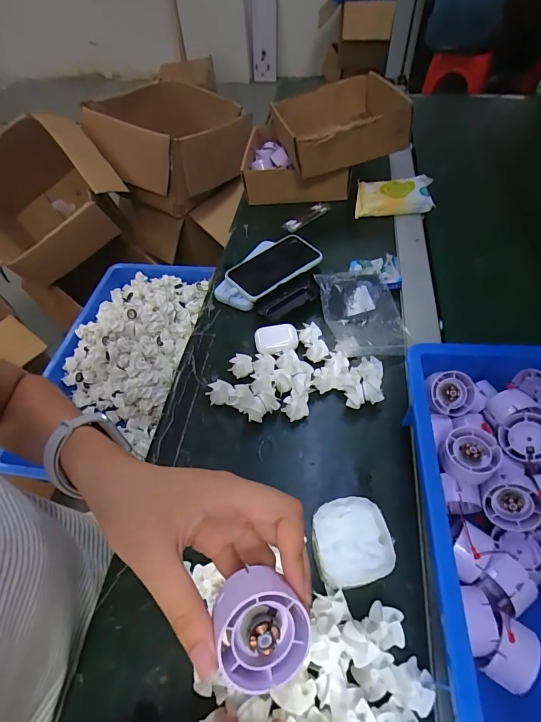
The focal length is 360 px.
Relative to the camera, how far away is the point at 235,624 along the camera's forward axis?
176 millimetres

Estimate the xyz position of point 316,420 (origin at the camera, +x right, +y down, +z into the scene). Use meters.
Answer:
(0.056, 0.074, 0.449)

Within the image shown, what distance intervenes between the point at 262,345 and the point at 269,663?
37.0cm

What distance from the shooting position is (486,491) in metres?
0.331

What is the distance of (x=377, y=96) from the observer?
2.466 ft

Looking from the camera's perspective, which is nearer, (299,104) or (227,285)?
(227,285)

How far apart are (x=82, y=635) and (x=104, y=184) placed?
118.1 centimetres

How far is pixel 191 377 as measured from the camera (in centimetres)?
50.0

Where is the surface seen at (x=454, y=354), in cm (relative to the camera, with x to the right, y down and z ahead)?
(20.1, -0.7, 39.7)

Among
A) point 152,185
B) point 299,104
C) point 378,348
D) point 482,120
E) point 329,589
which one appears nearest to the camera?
point 329,589

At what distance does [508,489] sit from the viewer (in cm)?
32.4

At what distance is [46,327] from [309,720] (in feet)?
4.726

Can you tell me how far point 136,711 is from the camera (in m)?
0.301

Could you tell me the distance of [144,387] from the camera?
0.708 m

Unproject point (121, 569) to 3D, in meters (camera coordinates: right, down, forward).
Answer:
(-0.148, 0.208, 0.363)

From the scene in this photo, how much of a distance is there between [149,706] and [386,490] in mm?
284

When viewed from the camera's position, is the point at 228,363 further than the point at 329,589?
Yes

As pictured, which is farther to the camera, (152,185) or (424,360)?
(152,185)

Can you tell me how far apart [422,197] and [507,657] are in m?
0.654

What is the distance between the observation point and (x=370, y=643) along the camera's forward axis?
29.1cm

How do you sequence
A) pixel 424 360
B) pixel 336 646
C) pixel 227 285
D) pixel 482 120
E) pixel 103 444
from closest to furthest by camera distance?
pixel 103 444 → pixel 336 646 → pixel 424 360 → pixel 227 285 → pixel 482 120

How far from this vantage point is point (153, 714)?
29.9 cm

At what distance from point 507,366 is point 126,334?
27.30 inches
